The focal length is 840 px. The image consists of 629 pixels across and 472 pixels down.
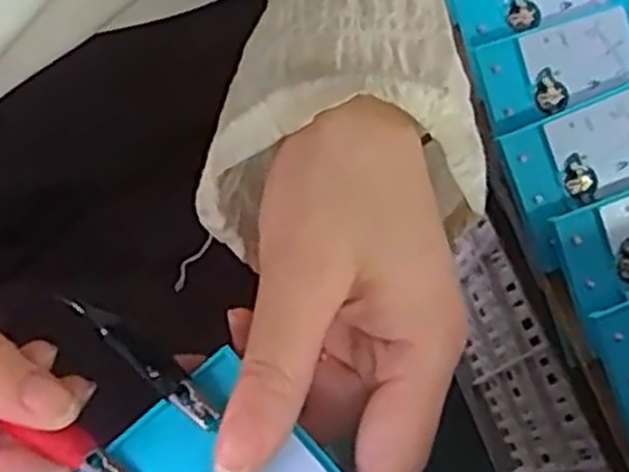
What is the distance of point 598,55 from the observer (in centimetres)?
59.2

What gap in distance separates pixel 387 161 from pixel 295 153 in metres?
0.027

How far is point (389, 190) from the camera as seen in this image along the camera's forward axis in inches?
9.14

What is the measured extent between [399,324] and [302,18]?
9.7 centimetres

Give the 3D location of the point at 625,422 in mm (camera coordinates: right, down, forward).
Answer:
(197, 118, 544)

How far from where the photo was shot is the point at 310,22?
0.256 metres

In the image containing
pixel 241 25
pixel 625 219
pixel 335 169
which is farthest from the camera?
pixel 625 219

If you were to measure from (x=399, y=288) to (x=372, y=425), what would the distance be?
3.9 cm

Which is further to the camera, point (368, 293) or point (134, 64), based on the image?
point (134, 64)

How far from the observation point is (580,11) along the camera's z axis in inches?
24.03

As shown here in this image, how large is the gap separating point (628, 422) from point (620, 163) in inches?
6.69

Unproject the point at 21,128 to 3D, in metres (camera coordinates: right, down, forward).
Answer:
(-0.127, -0.047, 0.361)

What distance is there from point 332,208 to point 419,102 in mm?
38

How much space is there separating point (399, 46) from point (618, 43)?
0.399m

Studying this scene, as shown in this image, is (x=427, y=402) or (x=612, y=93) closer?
(x=427, y=402)

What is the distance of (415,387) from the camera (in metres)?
0.233

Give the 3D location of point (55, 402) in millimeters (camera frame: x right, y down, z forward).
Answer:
(-74, 47, 237)

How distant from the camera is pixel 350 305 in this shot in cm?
24.3

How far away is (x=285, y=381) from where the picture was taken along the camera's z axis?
23.1cm

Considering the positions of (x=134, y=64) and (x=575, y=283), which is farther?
(x=575, y=283)

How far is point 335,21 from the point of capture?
25.3 centimetres

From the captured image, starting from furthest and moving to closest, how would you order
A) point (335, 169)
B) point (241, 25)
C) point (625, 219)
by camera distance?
point (625, 219)
point (241, 25)
point (335, 169)

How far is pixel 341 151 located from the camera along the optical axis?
23.1 cm
